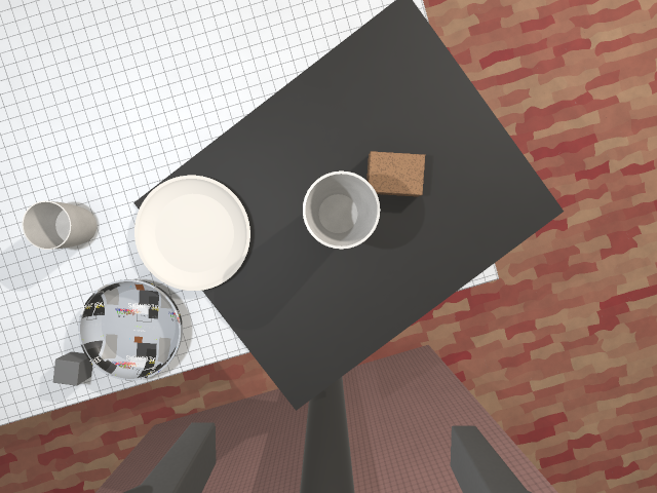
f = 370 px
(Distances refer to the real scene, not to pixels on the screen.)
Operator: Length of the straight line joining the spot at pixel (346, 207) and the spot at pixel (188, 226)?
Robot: 22.4 cm
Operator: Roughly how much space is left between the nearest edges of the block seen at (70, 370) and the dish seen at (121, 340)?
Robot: 1.1 cm
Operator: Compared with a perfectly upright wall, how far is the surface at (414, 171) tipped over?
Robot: 90 degrees
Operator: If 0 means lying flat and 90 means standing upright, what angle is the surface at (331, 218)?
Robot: 0 degrees
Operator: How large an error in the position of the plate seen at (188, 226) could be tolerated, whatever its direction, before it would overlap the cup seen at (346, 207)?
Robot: 9.2 cm
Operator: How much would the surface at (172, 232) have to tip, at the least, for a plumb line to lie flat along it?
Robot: 90 degrees
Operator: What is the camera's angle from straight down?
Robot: 3 degrees
